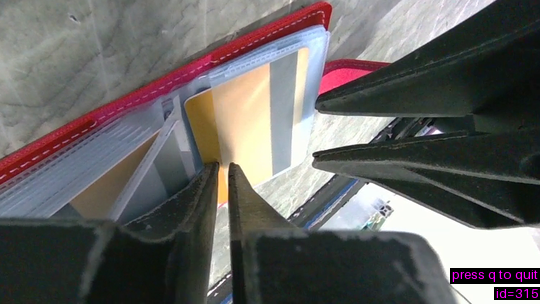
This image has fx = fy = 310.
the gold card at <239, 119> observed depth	13 centimetres
